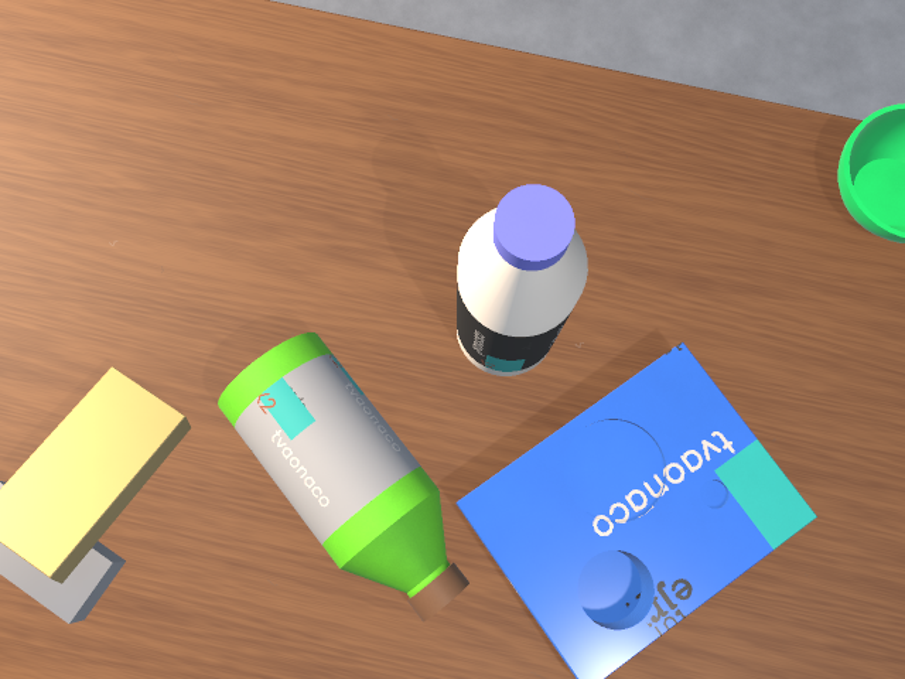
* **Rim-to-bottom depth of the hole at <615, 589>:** 3.0 cm
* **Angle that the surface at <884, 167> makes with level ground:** 0°
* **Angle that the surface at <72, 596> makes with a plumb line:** 90°
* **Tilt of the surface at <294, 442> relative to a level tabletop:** 17°
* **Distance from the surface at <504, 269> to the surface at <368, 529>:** 14.9 cm
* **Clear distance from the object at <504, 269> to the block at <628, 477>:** 3.7 cm
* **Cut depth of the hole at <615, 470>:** 0.4 cm
